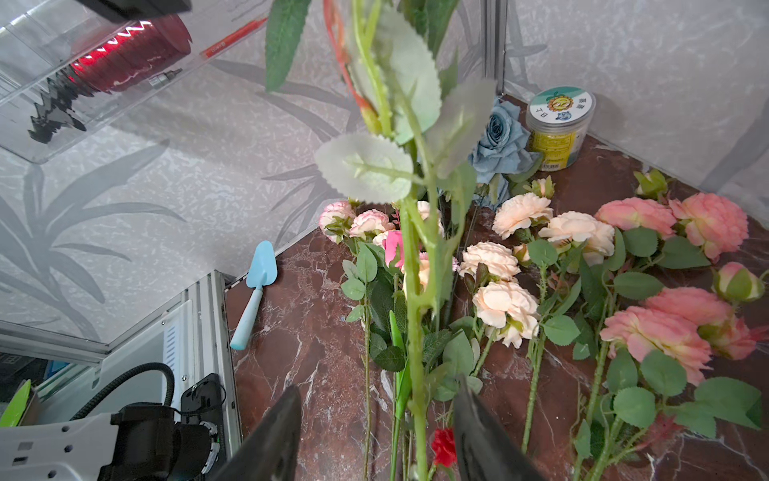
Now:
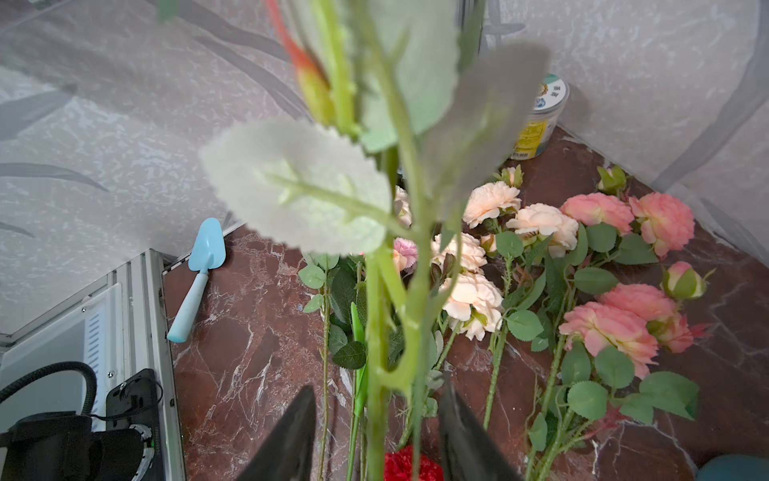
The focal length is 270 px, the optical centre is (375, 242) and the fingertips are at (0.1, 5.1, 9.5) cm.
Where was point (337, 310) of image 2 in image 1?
[376, 319]
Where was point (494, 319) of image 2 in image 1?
[530, 325]
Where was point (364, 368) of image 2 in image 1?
[403, 372]
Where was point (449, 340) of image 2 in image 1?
[486, 347]
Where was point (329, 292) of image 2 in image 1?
[369, 302]
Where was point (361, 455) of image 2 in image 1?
[403, 457]
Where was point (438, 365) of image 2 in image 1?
[475, 372]
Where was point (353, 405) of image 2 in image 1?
[394, 410]
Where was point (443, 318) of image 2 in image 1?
[479, 325]
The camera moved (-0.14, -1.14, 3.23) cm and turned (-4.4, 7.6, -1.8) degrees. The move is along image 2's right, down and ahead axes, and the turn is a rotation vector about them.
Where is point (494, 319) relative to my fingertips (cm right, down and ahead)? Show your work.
Same point in image 1: (530, 325)
Lens distortion: small
Corrected for the turn = (530, 325) rotated by (4.4, -7.6, 1.8) degrees = (481, 302)
Parallax in y = 302 - 319 = -17 px
Pixels from centre = 302 - 242 = 60 px
Depth = (focal length × move down - pixels from centre × move ahead) / parallax = (270 × (-1.14) - 60 × 3.23) / (-17) = (-307.8 - 193.8) / (-17) = -501.6 / (-17) = 29.5 cm
Right of the camera ≈ 13.0 cm
Down from the camera ≈ 7.8 cm
From the fingertips = (right, down, depth) - fingertips = (13.0, 7.8, 29.5) - (0.1, 5.1, 9.5) = (12.9, 2.7, 20.0) cm
Would the fingertips close on that exact spot? no
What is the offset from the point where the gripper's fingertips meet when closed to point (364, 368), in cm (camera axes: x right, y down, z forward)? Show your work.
Same point in image 1: (403, 372)
Lens distortion: small
Corrected for the turn = (403, 372) rotated by (4.4, -7.6, 1.8) degrees = (363, 347)
Parallax in y = 347 - 368 = -21 px
Pixels from centre = 347 - 242 = 105 px
Depth = (focal length × move down - pixels from centre × move ahead) / parallax = (270 × (-1.14) - 105 × 3.23) / (-21) = (-307.8 - 339.15) / (-21) = -646.95 / (-21) = 30.8 cm
Right of the camera ≈ -1.3 cm
Down from the camera ≈ 13.3 cm
From the fingertips = (right, down, depth) - fingertips = (-1.3, 13.3, 30.8) - (0.1, 5.1, 9.5) = (-1.4, 8.2, 21.3) cm
Would the fingertips close on that exact spot? no
